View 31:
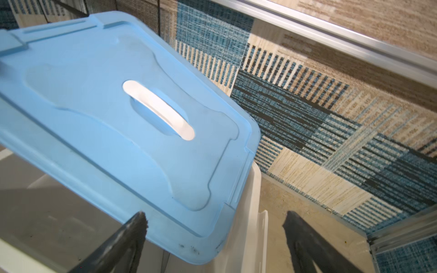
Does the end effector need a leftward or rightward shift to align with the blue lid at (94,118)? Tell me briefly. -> left
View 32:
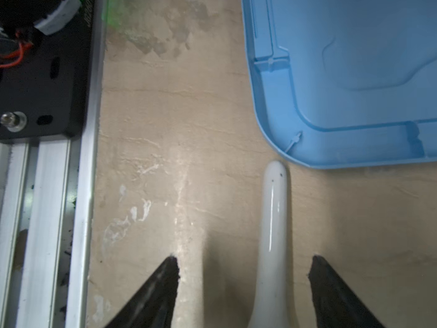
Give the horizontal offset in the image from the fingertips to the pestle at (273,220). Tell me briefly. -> I'd say 1.6 cm to the right.
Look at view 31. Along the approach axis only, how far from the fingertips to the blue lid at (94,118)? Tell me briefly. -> Roughly 10.1 cm.
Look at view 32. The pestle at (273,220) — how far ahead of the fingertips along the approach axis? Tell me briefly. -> Roughly 2.0 cm.
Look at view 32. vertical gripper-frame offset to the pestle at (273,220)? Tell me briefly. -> Roughly 1.0 cm up.
